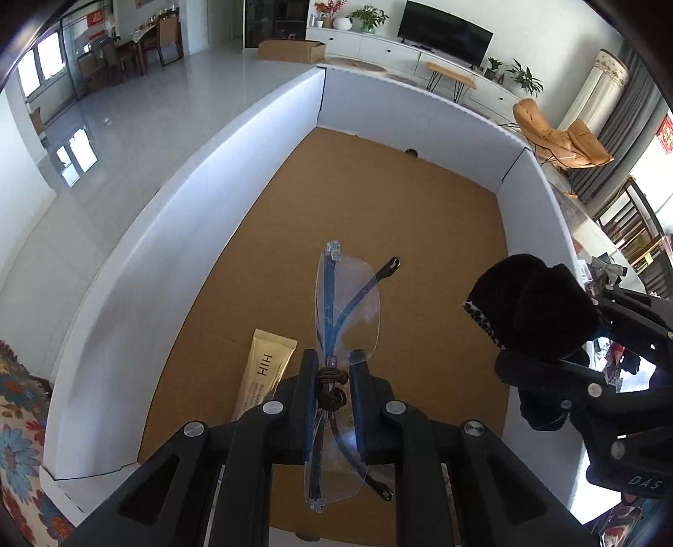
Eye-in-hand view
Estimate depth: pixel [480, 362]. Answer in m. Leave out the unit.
0.197
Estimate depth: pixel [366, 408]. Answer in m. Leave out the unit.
0.080
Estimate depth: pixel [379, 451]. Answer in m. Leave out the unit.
0.062
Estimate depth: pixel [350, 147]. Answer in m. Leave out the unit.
0.300
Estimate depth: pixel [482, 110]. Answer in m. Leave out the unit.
1.743
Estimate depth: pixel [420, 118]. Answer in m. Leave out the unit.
0.266
